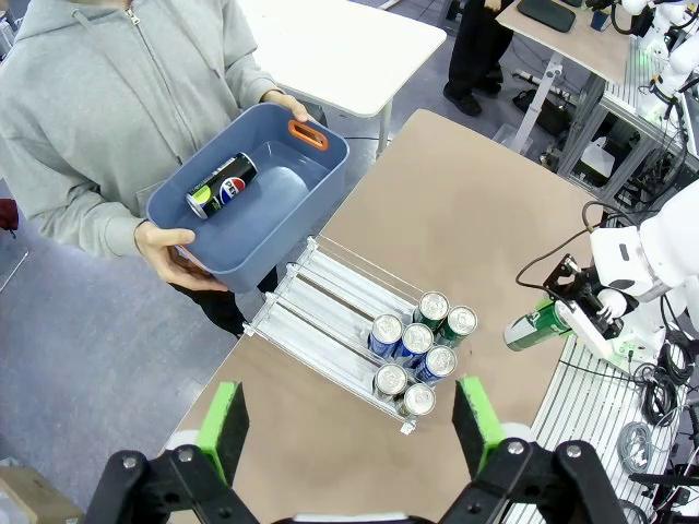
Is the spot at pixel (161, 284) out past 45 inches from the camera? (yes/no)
Yes
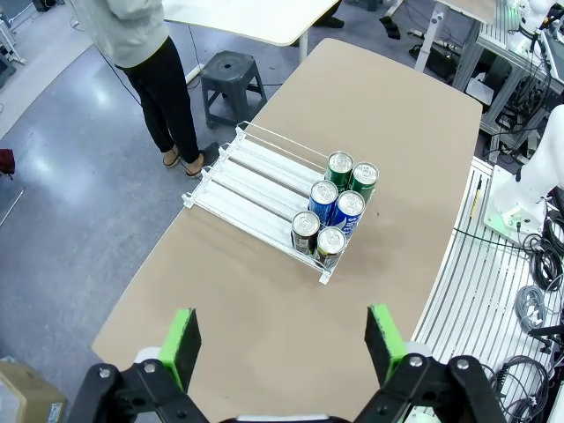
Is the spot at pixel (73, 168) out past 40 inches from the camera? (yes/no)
Yes
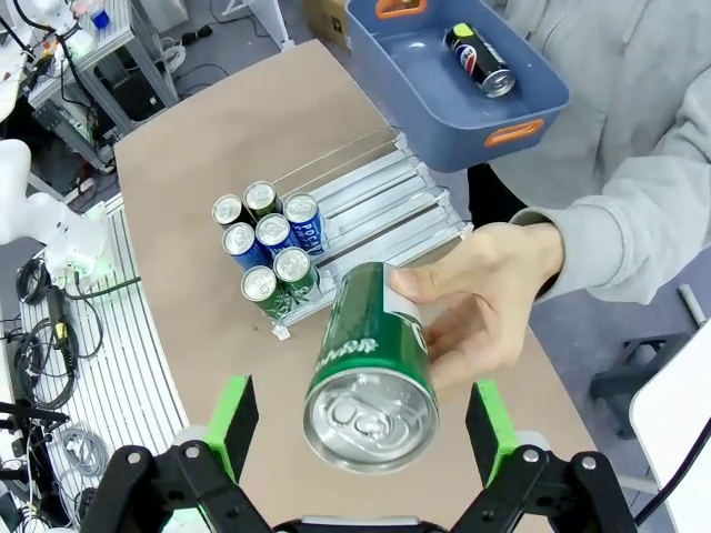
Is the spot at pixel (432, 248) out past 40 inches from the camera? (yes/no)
No
